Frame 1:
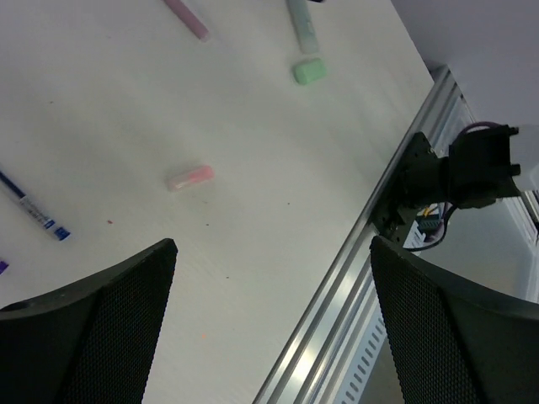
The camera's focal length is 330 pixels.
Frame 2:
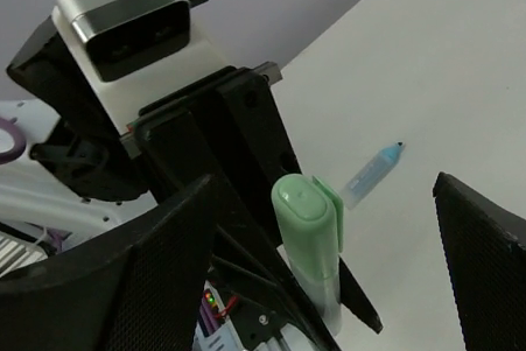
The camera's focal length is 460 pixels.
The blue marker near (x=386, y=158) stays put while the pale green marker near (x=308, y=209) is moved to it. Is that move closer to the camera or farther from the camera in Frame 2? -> farther
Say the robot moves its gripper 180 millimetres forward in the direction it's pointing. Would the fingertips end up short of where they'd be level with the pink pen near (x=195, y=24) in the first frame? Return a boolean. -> true
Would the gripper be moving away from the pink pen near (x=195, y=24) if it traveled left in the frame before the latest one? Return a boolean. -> false
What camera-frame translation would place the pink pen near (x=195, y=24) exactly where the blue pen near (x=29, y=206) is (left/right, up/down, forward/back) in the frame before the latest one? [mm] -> 90 millimetres left, 173 millimetres down, 93 millimetres back
